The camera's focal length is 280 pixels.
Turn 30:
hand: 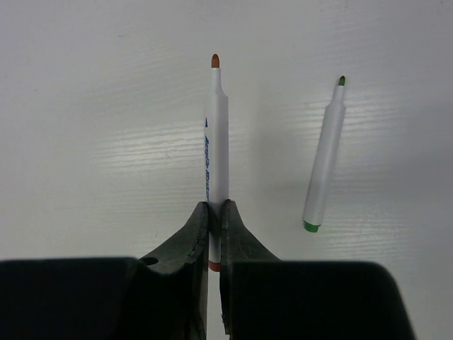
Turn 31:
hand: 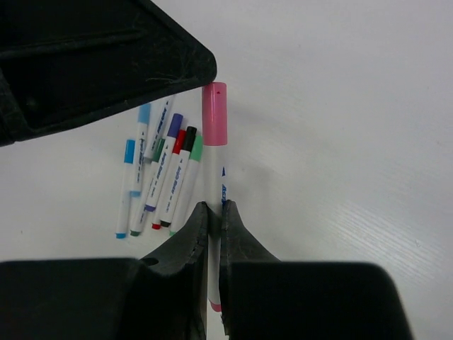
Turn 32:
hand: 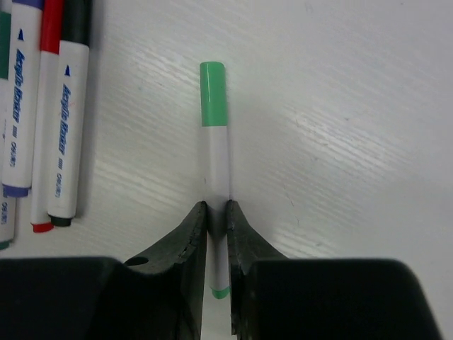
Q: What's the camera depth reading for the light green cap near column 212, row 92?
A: Close to 0.136 m.
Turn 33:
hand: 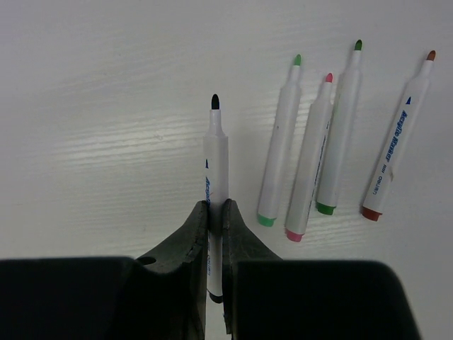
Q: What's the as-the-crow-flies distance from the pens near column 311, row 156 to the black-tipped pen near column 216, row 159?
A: ~0.078 m
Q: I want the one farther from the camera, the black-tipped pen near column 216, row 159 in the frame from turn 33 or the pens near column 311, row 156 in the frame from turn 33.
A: The pens, I'd say.
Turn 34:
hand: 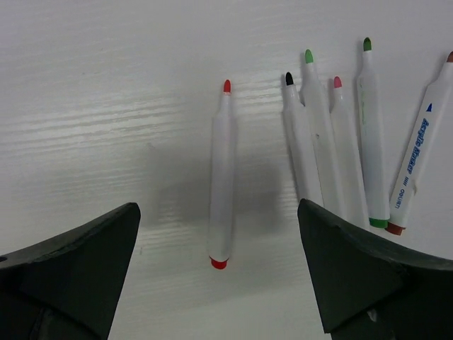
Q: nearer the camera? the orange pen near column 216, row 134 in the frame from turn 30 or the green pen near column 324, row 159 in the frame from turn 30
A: That's the orange pen.
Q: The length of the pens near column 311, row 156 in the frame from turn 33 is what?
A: Maybe 0.113 m.
